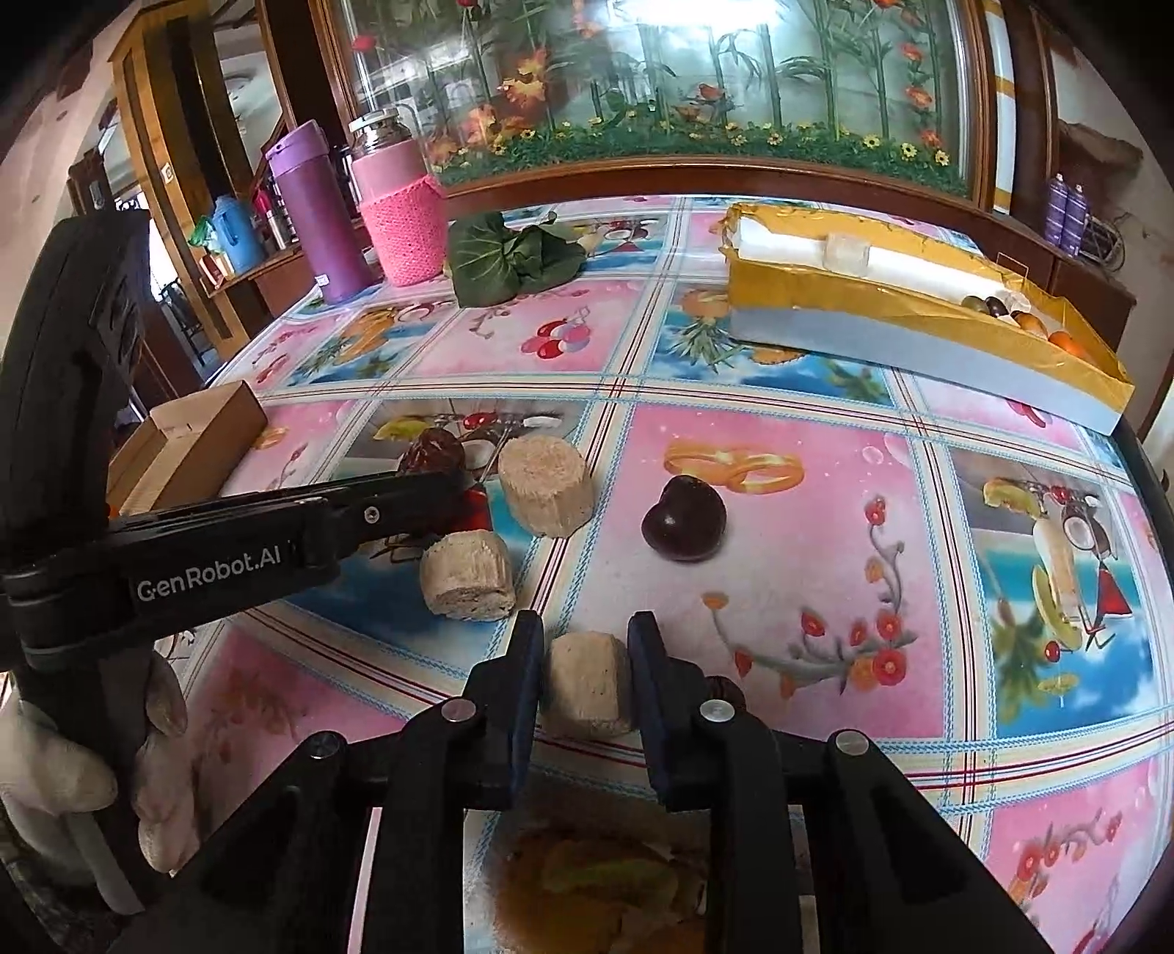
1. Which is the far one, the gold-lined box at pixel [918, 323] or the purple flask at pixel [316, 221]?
The purple flask.
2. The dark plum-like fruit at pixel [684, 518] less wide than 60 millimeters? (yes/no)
Yes.
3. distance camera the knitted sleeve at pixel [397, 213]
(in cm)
About 32.3 centimeters.
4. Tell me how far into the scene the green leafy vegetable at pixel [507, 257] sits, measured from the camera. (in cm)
About 30.3 centimeters.
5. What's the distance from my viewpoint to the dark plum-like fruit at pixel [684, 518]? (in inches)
About 5.2 inches.
